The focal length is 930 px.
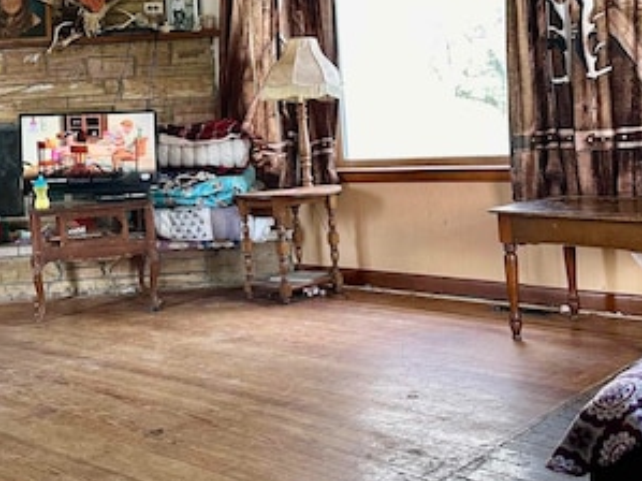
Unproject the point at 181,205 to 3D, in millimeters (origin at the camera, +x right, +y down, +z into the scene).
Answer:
(-797, -201, 5273)

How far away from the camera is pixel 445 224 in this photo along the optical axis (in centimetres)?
500

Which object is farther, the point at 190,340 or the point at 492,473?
the point at 190,340

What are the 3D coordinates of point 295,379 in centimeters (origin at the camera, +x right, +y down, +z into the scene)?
(-11, 52, 363)

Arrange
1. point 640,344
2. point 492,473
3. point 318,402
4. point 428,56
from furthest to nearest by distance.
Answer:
point 428,56 → point 640,344 → point 318,402 → point 492,473

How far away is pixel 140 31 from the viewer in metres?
5.64

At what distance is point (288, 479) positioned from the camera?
269 centimetres

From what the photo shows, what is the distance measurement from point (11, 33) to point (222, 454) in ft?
12.2

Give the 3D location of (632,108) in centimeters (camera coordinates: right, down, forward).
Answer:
(132, -58, 415)

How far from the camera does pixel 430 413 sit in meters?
3.22

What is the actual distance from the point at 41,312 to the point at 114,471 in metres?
2.32

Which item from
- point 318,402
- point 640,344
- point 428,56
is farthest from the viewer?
point 428,56

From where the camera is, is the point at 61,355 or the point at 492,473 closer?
the point at 492,473

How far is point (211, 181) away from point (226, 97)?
2.27ft

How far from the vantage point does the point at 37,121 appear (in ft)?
17.3

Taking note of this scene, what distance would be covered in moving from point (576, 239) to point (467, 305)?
3.87ft

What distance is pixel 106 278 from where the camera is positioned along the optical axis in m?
5.58

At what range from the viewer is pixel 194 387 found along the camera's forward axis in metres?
3.56

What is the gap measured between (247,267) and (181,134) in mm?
1014

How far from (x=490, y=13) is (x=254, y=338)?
2014 millimetres

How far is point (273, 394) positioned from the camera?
3.45 metres

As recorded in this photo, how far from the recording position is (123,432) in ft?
10.1
